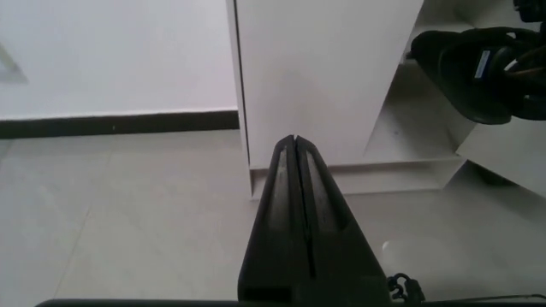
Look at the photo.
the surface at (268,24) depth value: 30.7 cm
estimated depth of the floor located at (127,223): 55.5 cm
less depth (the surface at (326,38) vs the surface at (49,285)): the surface at (326,38)
